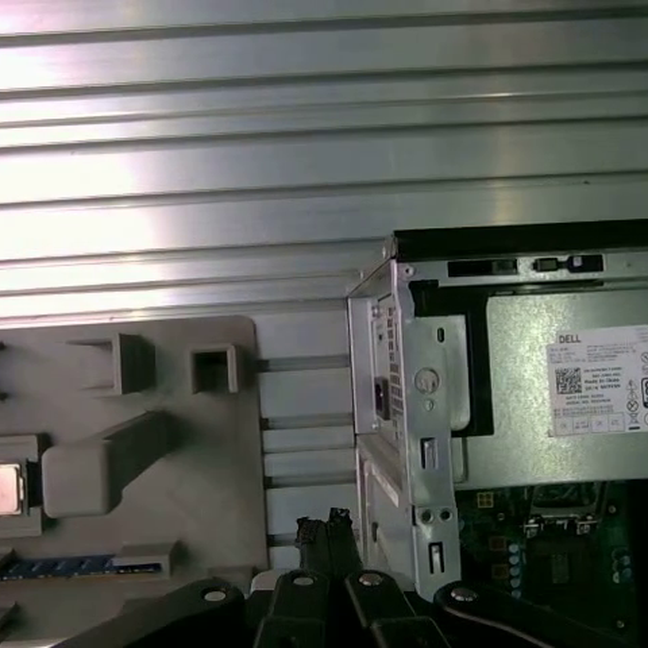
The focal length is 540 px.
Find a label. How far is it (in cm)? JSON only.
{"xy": [624, 378], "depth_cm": 21.2}
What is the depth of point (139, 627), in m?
0.090
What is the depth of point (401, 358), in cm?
19.8
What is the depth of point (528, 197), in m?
0.376
